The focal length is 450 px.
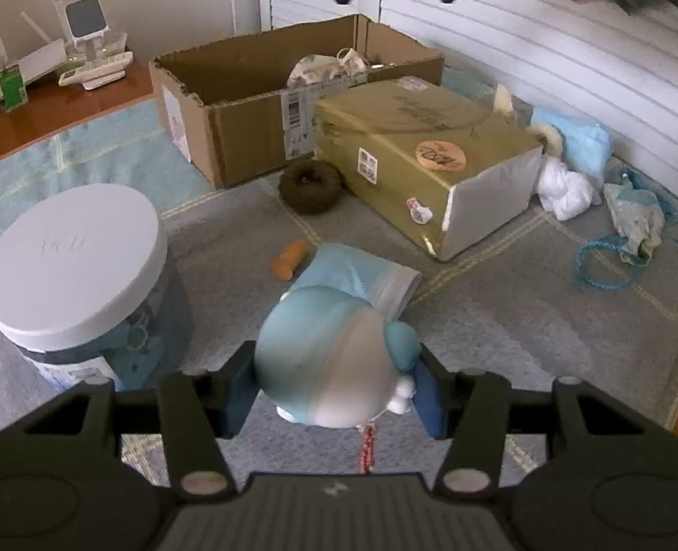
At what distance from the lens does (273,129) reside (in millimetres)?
304

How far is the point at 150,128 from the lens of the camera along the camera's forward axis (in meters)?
0.38

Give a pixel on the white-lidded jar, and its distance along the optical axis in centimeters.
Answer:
(73,275), 16.8 centimeters

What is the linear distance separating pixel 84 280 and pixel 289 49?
1.090 feet

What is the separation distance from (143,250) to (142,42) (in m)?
0.90

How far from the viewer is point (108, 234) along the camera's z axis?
0.18 meters

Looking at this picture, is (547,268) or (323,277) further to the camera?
(547,268)

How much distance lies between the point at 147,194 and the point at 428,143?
8.25 inches

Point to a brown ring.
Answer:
(310, 185)

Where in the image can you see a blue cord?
[600,269]

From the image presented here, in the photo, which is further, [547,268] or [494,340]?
[547,268]

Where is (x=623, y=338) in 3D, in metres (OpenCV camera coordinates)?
(0.171, 0.040, 0.227)

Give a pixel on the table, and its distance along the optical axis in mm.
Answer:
(519, 299), 249 mm

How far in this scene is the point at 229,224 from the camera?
0.29 meters

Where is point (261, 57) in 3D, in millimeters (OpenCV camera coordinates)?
(-75, -210, 390)

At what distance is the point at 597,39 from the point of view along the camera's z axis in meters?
0.34

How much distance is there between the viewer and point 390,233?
284 mm

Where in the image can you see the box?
(244, 131)

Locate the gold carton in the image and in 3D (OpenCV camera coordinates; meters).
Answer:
(424, 155), at (0.048, -0.067, 0.242)

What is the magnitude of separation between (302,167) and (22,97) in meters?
0.62

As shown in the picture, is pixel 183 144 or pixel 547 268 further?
pixel 183 144

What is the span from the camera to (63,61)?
63.0 centimetres

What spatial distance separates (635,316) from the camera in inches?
9.36
